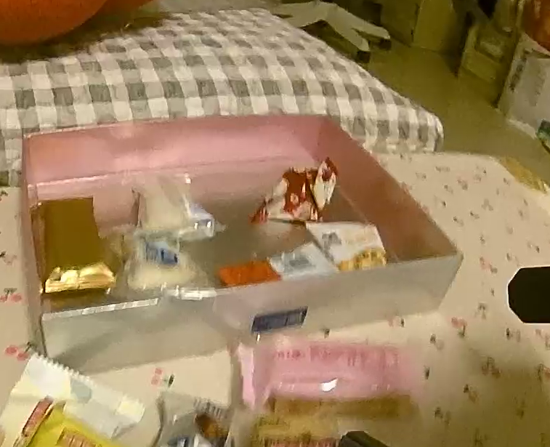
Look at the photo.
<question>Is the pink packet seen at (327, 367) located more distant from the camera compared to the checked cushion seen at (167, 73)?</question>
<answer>No</answer>
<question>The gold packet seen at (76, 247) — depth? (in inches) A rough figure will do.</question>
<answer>Roughly 12 in.</answer>
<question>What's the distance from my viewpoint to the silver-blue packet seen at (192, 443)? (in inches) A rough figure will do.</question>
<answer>Depth: 8 in.</answer>
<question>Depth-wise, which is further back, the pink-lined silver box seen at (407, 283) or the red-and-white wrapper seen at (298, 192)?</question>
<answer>The red-and-white wrapper is deeper.</answer>
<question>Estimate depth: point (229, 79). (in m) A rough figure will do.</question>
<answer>Maybe 0.47 m.</answer>
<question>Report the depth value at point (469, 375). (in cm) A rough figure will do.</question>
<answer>30 cm or so.</answer>
